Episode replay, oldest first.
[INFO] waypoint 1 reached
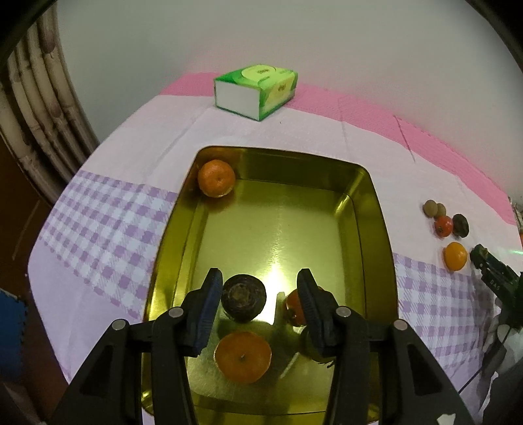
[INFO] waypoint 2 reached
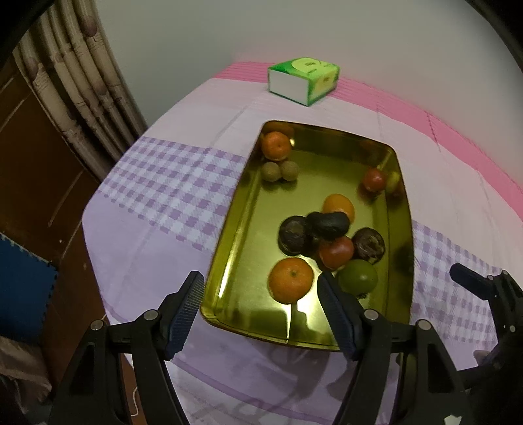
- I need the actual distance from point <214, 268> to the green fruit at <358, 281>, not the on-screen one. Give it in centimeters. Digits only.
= 12.4
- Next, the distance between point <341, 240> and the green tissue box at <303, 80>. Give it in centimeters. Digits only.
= 28.8
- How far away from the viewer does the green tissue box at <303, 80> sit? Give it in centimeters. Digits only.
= 28.5
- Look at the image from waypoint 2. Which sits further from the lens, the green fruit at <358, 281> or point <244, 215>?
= point <244, 215>
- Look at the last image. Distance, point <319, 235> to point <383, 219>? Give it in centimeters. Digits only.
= 11.4
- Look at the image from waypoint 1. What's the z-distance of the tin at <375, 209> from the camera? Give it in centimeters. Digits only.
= 16.4
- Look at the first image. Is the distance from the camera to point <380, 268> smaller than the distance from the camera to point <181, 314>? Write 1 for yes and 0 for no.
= 0
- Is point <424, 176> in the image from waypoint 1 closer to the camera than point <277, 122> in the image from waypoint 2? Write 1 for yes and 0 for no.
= 0
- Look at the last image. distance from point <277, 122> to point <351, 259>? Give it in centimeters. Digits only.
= 18.1
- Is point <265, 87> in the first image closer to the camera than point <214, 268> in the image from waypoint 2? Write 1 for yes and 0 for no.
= 0
